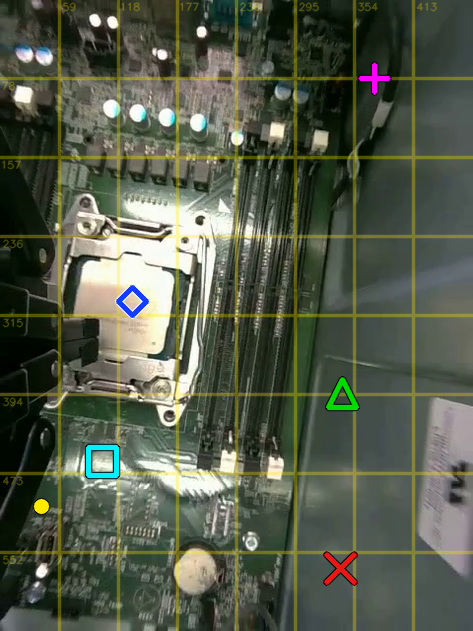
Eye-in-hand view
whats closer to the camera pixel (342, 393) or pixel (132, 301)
pixel (342, 393)

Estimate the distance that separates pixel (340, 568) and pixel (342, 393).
0.058 m

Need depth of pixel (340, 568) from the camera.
0.125 m

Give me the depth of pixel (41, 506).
0.183 m

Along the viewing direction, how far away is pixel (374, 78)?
0.158 m

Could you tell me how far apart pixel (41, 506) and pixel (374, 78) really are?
0.240 m

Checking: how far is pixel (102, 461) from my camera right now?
0.185 m

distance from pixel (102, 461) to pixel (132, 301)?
0.078 m

